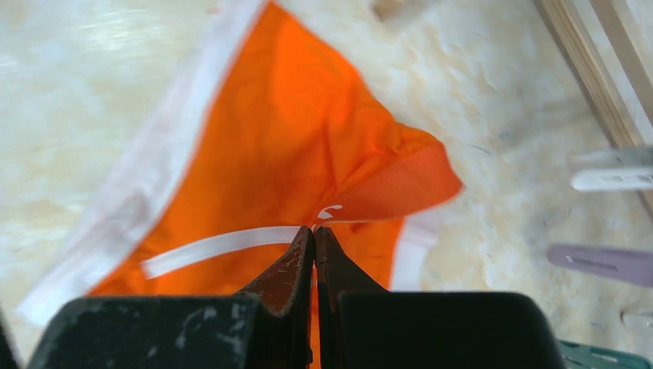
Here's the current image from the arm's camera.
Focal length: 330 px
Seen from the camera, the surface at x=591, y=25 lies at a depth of 0.244 m.
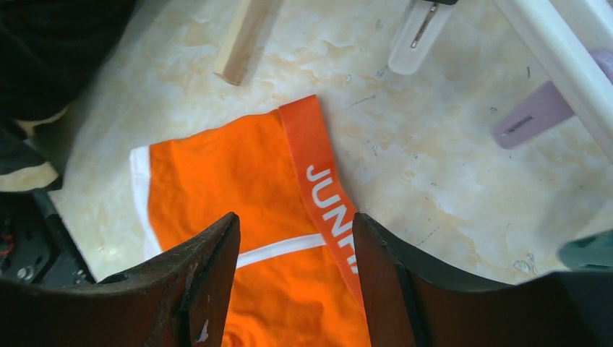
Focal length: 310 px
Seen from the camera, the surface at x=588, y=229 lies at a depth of 0.171 m.
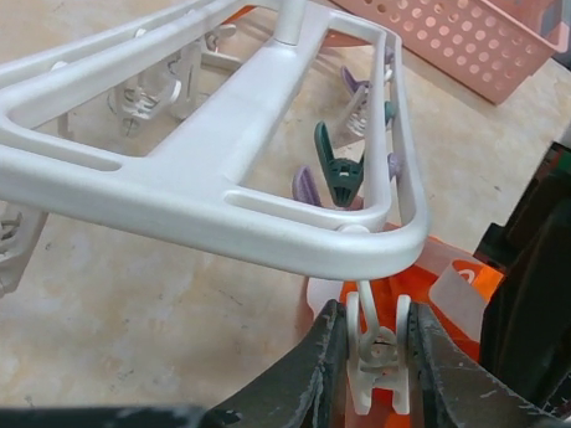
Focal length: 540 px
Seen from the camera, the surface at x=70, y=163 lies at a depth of 0.136 m.
